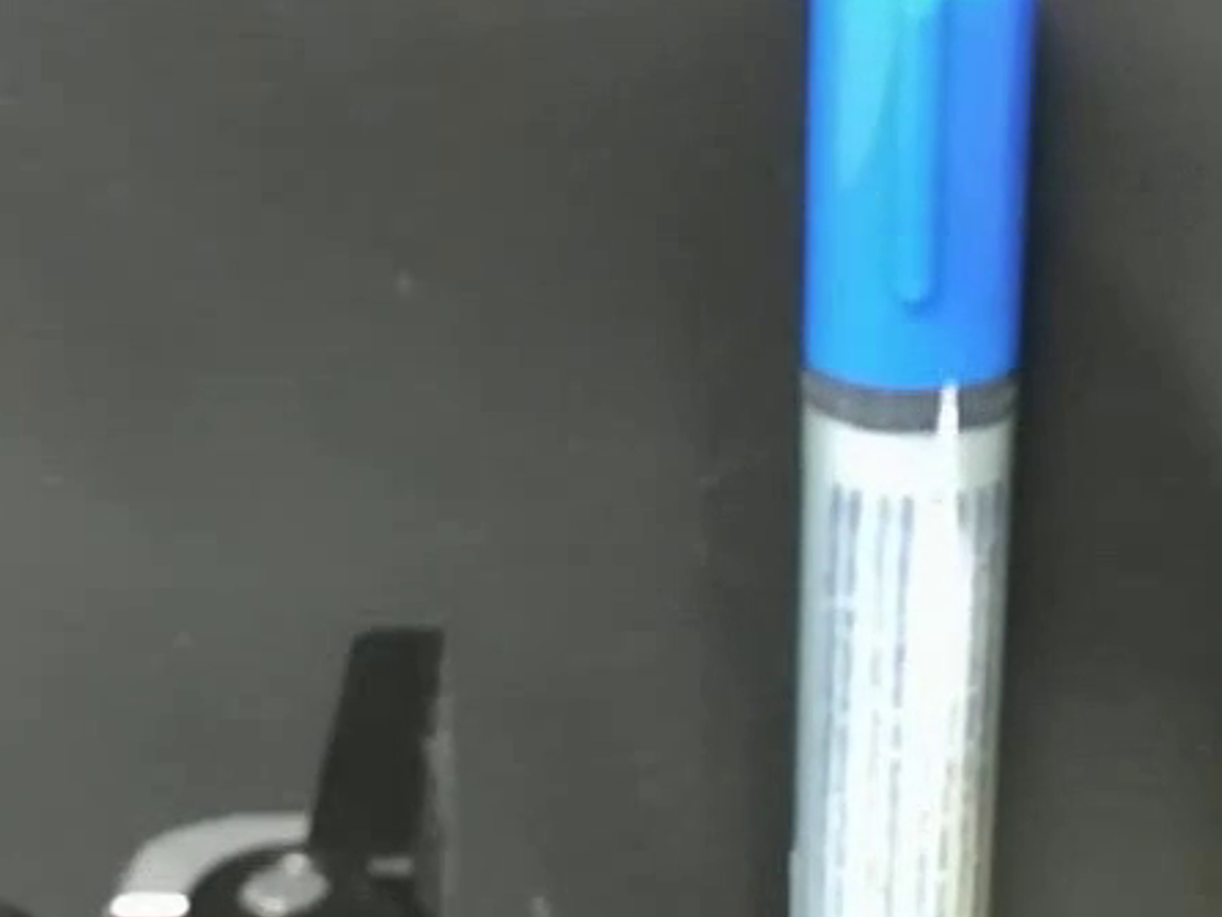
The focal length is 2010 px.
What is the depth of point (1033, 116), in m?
0.173
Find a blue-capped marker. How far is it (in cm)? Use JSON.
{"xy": [913, 591], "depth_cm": 17.6}
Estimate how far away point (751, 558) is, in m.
0.191
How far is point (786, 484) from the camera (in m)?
0.188
